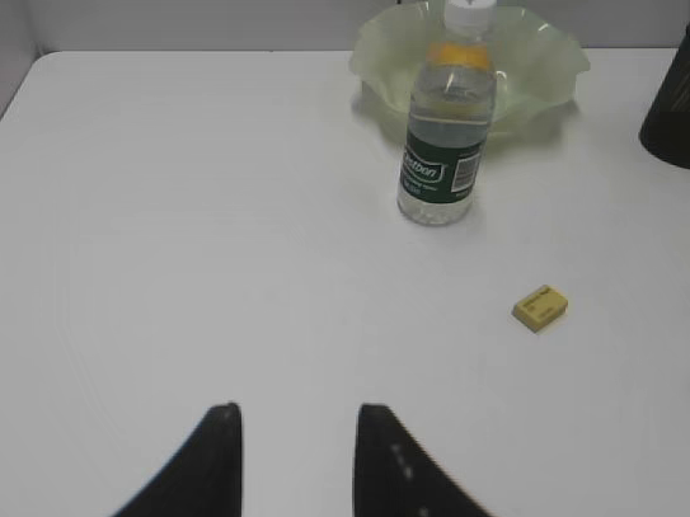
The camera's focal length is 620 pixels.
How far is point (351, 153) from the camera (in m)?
0.569
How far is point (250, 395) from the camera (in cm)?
39.8
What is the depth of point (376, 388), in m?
0.400
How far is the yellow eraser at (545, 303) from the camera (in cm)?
44.9
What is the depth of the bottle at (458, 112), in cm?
42.6
